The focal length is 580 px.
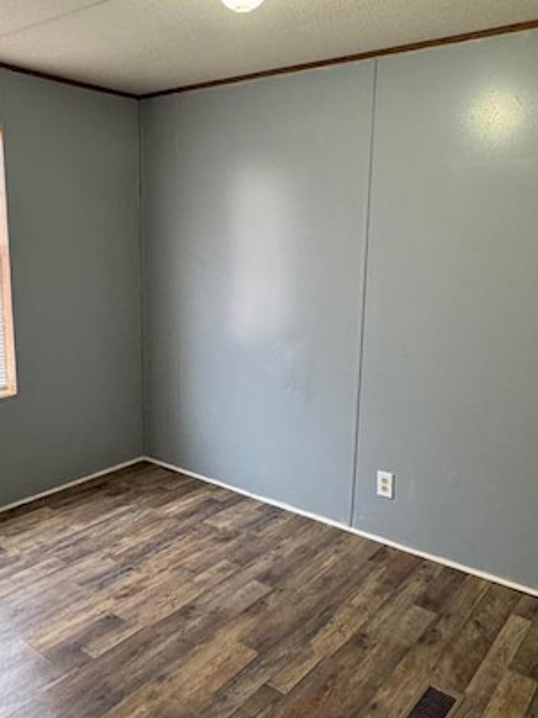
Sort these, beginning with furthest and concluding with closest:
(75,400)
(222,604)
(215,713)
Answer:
(75,400) > (222,604) > (215,713)

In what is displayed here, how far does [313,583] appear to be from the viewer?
2678 millimetres

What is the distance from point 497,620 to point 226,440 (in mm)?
1751

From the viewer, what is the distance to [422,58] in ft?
8.63

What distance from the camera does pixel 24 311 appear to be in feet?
10.4

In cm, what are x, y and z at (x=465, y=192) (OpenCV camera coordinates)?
(84, -73, 261)

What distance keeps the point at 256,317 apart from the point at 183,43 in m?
1.44

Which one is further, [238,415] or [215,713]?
[238,415]

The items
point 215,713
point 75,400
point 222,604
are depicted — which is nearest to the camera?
point 215,713

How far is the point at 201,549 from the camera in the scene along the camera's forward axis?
115 inches

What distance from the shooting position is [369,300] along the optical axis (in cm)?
293

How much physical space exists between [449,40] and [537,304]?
3.92ft

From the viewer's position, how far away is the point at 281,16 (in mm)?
2280

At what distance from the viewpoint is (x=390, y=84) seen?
273 centimetres

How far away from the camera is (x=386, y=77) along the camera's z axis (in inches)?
107

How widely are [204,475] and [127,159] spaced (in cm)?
208

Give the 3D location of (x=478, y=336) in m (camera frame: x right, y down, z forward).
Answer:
(0.91, -0.10, 2.66)

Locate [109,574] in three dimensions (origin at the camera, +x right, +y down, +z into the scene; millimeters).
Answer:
(-752, 997, 2667)

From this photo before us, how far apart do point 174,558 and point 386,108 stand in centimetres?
237

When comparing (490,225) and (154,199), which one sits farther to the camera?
(154,199)

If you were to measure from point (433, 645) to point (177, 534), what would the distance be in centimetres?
135

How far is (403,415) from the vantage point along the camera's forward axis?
9.53ft

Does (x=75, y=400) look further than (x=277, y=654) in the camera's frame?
Yes
